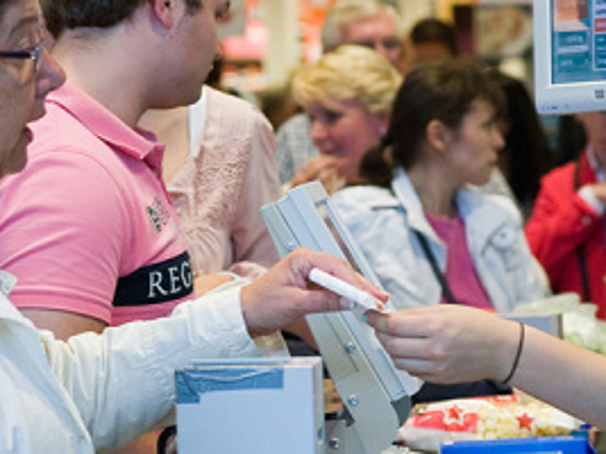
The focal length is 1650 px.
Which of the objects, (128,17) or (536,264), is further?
(536,264)

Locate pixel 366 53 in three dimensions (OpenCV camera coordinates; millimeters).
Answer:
(216, -591, 5626)

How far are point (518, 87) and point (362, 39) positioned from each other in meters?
0.71

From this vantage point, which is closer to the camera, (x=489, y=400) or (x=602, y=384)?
(x=602, y=384)

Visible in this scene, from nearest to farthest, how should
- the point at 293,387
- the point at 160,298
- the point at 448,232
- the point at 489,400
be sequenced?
the point at 293,387, the point at 160,298, the point at 489,400, the point at 448,232

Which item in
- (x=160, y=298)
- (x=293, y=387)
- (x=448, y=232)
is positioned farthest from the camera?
(x=448, y=232)

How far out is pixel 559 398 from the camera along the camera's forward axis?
2171 mm

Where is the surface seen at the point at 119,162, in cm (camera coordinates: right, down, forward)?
(-28, -10, 257)

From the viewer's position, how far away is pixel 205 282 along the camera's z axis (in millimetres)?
2865

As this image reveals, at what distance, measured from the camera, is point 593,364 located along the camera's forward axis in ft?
7.14

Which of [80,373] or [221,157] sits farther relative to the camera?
[221,157]

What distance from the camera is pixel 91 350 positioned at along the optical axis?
2.32m

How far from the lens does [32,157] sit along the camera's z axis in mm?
2468

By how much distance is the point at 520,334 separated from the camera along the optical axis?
2.18m

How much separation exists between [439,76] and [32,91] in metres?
2.97

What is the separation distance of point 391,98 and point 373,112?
0.31ft

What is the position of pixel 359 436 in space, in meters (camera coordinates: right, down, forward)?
(0.08, 0.29, 2.30)

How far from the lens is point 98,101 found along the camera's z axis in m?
2.71

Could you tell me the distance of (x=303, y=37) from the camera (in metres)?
10.4

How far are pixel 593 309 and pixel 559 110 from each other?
59.8 inches

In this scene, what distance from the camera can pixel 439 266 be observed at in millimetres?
4661

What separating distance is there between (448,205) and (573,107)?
219 cm

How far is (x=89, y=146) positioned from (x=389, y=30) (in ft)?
13.2
